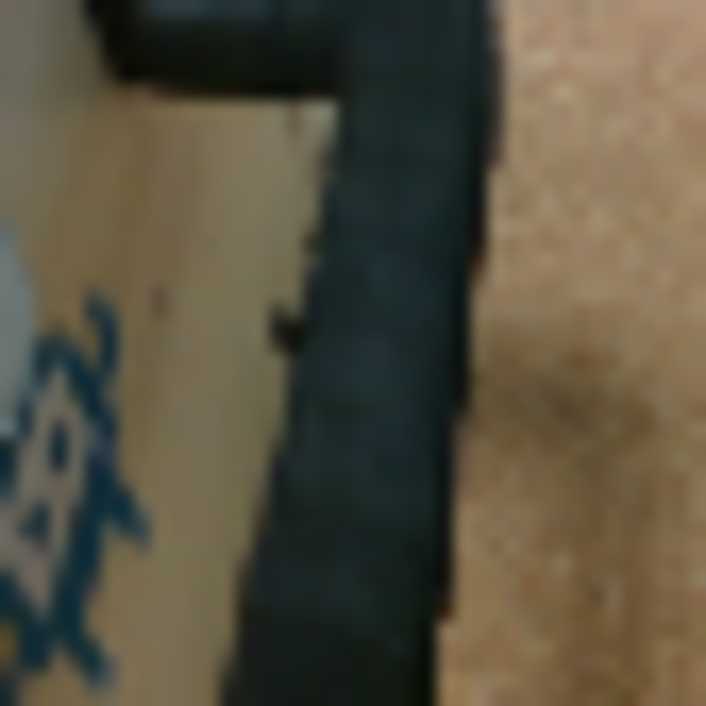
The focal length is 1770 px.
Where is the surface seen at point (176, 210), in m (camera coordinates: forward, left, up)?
(0.388, 0.038, 0.031)

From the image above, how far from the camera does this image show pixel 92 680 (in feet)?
1.132

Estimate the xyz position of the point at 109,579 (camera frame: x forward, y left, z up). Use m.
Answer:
(0.352, 0.047, -0.044)

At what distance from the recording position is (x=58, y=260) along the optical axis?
33.3cm

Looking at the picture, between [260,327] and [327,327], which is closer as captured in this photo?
[327,327]

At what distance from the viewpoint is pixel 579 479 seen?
434 mm

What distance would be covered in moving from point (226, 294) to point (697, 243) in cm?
13.4

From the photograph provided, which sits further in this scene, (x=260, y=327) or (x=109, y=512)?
(x=260, y=327)

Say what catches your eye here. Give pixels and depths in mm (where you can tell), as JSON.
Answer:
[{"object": "blue-printed cardboard box", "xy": [8, 529], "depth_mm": 312}, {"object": "black cable", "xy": [361, 310]}]

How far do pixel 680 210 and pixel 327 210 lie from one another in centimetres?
20.1

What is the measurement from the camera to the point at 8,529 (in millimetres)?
312

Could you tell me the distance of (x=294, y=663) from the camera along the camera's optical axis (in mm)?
249

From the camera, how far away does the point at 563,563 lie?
1.381 feet

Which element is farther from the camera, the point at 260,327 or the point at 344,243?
the point at 260,327

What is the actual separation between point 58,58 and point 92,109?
1.6 centimetres

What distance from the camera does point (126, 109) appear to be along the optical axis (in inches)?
14.37

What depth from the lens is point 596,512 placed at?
1.402 ft

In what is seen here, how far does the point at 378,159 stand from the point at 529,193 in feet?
0.638
